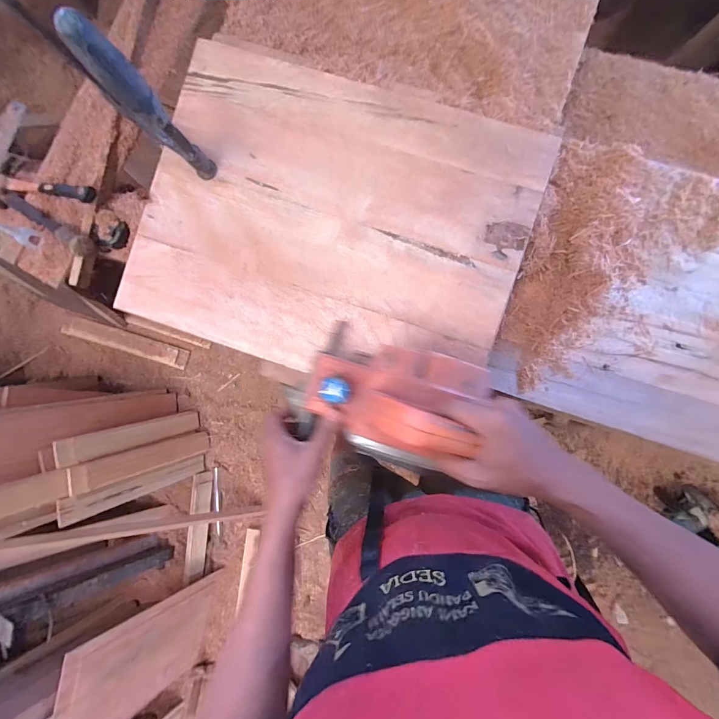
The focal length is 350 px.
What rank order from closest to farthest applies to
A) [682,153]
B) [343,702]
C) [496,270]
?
[343,702] < [496,270] < [682,153]

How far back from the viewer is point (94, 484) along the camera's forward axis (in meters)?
1.042

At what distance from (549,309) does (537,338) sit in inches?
1.86

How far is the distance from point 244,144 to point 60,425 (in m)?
1.106

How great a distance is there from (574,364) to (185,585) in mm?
1640

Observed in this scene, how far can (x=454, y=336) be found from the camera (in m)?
0.476

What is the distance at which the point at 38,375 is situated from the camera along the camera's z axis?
1423 mm

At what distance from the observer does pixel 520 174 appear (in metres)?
0.475

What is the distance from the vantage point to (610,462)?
138.5cm

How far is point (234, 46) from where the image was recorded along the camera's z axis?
52.0 centimetres

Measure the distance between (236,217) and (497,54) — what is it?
43.2 cm

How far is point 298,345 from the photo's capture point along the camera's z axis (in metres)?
0.485

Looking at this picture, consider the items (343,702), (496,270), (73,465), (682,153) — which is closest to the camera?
(343,702)

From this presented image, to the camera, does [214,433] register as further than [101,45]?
Yes

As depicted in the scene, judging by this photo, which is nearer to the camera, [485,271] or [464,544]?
[464,544]

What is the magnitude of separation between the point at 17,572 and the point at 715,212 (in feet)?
6.618

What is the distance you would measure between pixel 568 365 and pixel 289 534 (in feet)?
1.535

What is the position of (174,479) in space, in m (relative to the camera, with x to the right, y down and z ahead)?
(-0.701, 0.456, 1.316)

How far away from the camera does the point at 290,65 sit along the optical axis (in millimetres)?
505

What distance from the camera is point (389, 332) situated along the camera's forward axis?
47.9cm

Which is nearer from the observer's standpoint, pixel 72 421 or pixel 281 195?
pixel 281 195

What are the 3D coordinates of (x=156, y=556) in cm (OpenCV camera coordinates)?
(-85.9, 83.2, 146.2)

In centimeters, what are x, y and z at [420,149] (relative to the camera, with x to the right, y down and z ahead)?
(8.2, -28.5, 48.5)
